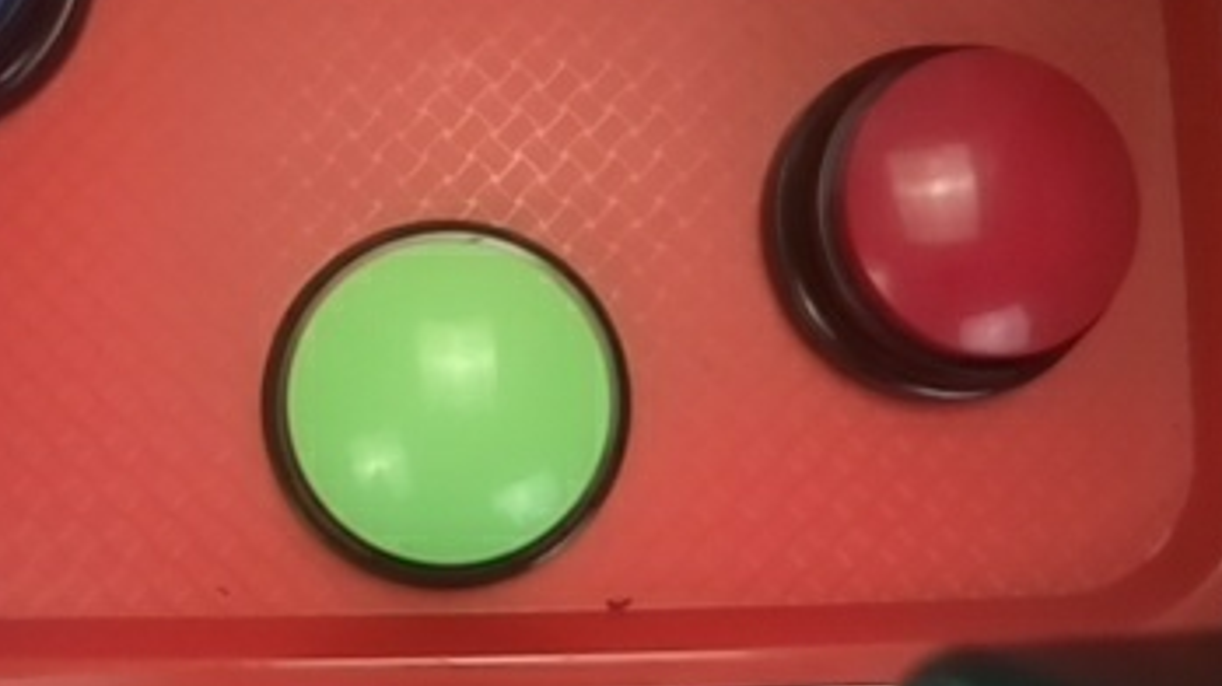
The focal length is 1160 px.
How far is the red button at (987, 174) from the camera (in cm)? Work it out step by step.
True size ≈ 7.0 cm
Edges: (987, 50), (987, 358)
Apparent size = 358 − 50 = 308 px
Distance = focal length × true size / apparent size = 1160 × 7.0 / 308 = 26.4 cm
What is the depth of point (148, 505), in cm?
28.0
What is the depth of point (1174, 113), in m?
0.29
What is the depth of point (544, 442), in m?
0.25
